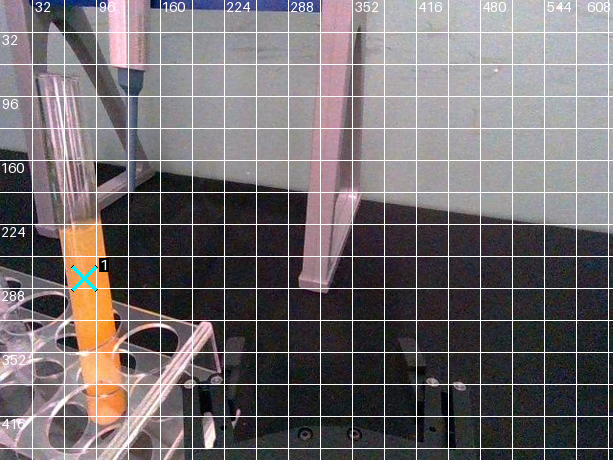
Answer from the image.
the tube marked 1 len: 17.5 cm
